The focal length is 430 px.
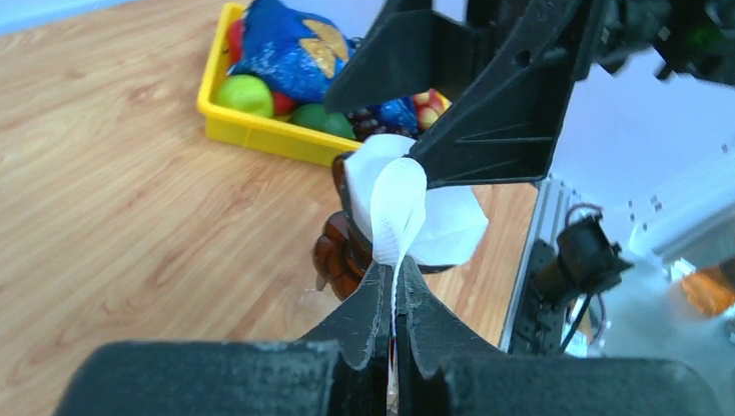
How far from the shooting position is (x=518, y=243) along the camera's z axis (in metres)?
0.680

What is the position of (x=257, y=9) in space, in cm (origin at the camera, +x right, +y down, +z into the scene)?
(-14.3, -26.1, 58.0)

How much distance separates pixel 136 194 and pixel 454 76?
0.370 metres

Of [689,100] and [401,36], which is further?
[689,100]

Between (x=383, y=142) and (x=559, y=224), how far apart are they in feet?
1.823

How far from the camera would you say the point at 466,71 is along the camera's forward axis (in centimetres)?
25.7

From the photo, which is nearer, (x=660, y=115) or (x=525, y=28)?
(x=525, y=28)

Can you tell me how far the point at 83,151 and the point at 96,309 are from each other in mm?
187

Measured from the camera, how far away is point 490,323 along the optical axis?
0.558m

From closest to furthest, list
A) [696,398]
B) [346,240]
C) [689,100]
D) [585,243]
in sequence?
[696,398] < [346,240] < [585,243] < [689,100]

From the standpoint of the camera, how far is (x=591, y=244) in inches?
20.59

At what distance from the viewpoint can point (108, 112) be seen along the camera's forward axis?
0.528 meters

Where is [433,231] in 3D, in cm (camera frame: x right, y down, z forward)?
(4.4, 1.5, 28.3)

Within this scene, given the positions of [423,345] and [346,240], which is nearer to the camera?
[423,345]

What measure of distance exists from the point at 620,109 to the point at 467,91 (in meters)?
0.674

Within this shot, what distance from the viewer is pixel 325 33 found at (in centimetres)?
59.6

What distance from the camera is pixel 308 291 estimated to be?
485mm

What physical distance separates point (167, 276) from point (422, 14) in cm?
34.1

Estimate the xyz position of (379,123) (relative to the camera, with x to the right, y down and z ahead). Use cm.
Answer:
(1.8, -12.4, 63.9)

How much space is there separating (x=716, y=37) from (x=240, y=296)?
0.437m

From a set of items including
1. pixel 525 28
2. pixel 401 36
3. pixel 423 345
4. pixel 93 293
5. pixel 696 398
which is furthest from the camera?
pixel 93 293

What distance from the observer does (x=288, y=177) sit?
575 millimetres

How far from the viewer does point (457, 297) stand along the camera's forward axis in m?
0.562
